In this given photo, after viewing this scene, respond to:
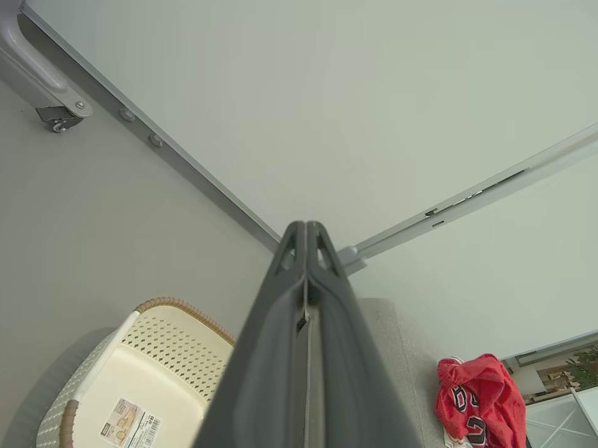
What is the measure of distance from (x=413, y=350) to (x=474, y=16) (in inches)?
25.67

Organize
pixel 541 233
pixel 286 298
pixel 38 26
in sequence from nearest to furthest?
1. pixel 286 298
2. pixel 38 26
3. pixel 541 233

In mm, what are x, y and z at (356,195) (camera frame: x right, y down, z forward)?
(155, -76, 816)

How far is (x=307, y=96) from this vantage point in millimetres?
647

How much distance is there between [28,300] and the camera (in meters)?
0.425

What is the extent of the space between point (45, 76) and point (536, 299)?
1.513 m

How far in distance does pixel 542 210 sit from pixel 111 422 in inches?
42.11

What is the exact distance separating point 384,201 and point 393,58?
0.360m

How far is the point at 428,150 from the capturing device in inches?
28.53

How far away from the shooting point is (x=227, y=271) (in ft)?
2.570

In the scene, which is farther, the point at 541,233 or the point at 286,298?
the point at 541,233

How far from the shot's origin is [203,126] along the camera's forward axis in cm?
69.8

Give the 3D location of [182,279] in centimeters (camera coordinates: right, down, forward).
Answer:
(-25.1, 12.0, 65.9)

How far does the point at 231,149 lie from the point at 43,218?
0.397 meters

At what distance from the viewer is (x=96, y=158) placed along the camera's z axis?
0.617m

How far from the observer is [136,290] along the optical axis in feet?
1.855

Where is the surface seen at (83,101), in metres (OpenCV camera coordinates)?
(-0.413, -0.236, 0.560)

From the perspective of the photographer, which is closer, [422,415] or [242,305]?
[422,415]

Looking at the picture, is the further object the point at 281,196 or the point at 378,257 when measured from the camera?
the point at 378,257

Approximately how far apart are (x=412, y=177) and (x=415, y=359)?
1.394 ft

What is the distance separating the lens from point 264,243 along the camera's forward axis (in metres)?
0.967

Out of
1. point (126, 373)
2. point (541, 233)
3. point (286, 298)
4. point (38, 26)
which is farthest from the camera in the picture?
point (541, 233)

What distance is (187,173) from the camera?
828mm
